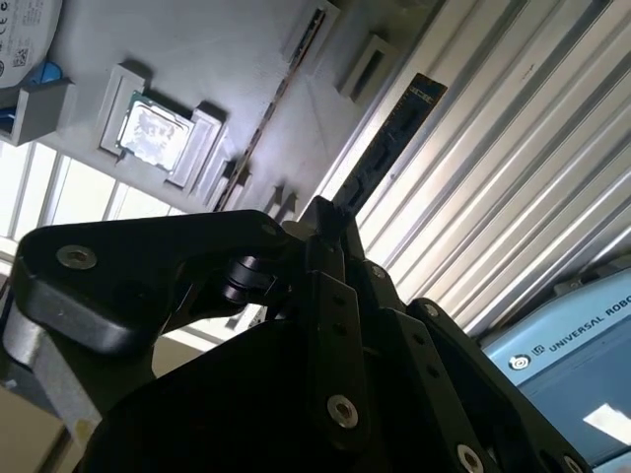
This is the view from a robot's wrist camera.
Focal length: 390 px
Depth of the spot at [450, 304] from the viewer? About 32.2 centimetres.
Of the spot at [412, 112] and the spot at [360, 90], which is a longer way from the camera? The spot at [360, 90].
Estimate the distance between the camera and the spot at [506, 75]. About 23.5 centimetres.
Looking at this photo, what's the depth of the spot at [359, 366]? About 7.4 centimetres.
